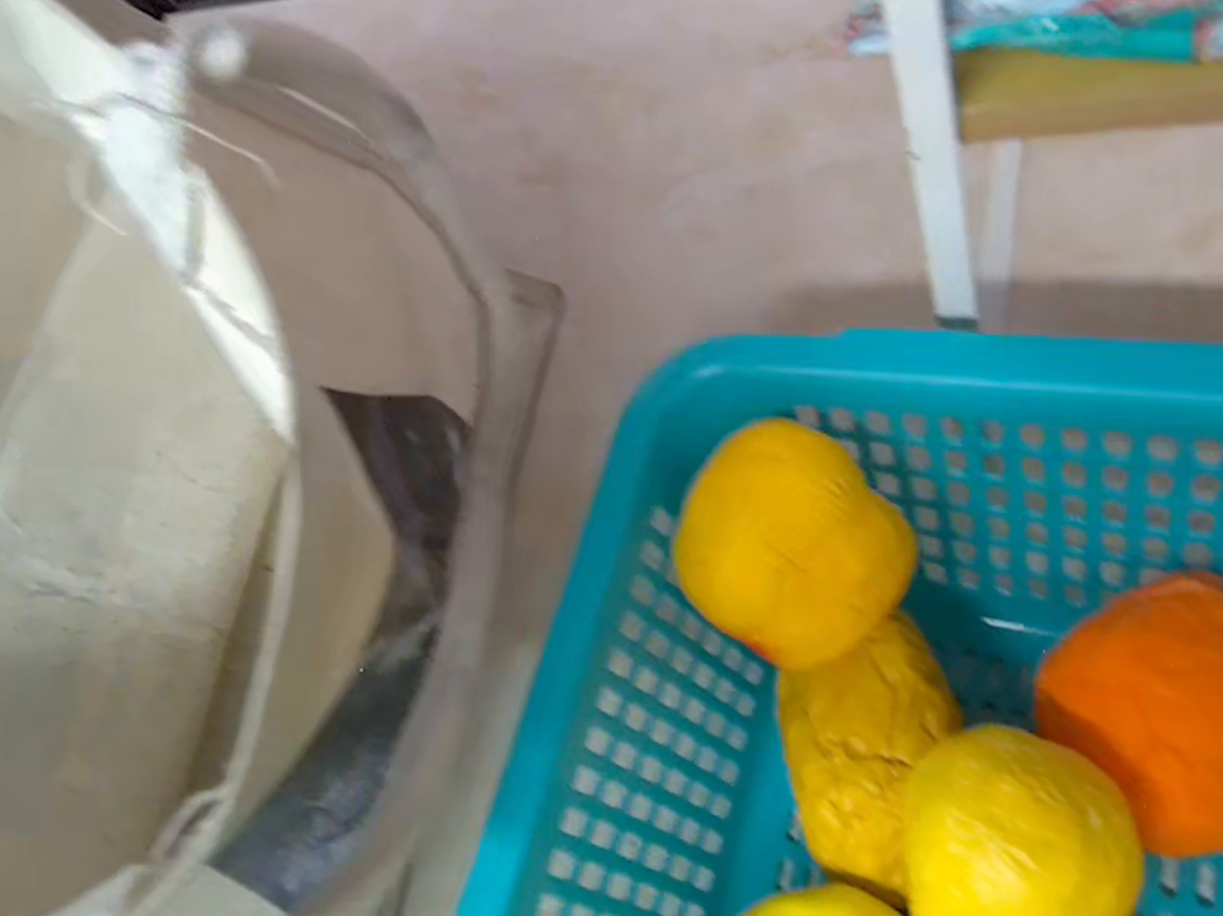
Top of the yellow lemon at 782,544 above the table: 11 cm
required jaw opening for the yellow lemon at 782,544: 6 cm
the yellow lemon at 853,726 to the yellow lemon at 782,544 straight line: 6 cm
